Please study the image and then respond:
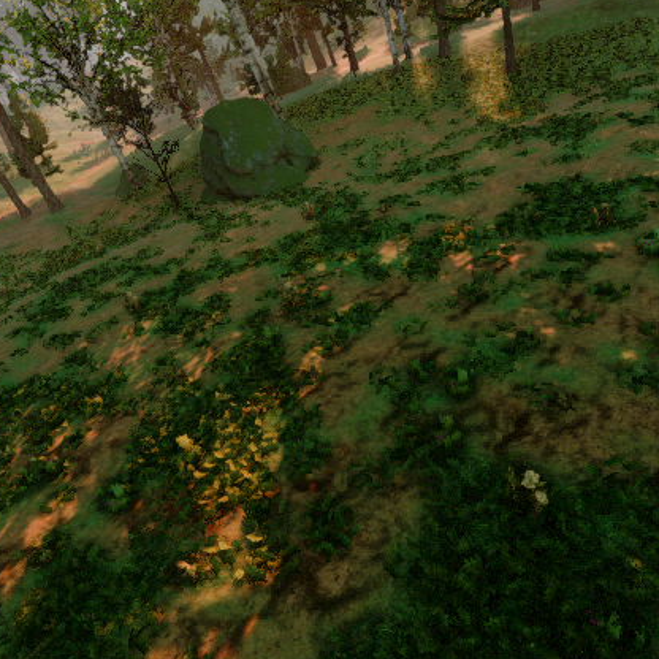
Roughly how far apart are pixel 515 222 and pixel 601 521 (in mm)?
11489

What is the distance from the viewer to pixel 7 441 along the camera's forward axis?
1253 centimetres

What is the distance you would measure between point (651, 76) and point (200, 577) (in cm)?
2903

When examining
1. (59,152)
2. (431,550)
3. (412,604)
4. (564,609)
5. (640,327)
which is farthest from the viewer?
(59,152)

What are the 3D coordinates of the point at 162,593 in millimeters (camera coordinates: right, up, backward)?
(-2573, -4017, -7805)

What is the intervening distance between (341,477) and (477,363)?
3.75 meters

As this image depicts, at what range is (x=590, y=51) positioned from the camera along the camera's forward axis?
2912cm

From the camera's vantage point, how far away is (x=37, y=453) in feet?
38.6

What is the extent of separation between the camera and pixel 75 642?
7.46 meters

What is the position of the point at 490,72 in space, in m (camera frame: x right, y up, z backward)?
(10.01, 16.18, -31.66)

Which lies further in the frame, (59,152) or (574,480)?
(59,152)

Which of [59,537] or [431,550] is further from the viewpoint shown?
[59,537]

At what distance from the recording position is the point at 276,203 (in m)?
24.9

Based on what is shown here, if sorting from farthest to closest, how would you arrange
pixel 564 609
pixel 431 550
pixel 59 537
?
pixel 59 537
pixel 431 550
pixel 564 609

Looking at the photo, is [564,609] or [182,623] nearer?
[564,609]

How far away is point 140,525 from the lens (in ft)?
29.8

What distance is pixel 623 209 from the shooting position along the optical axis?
588 inches

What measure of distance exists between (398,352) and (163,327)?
8062mm

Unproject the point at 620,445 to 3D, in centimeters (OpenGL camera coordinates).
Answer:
(435, -173, -792)

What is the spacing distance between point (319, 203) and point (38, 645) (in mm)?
18855

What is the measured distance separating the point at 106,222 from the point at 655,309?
3200 centimetres

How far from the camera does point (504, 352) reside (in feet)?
34.8

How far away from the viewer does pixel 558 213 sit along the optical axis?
15993 millimetres
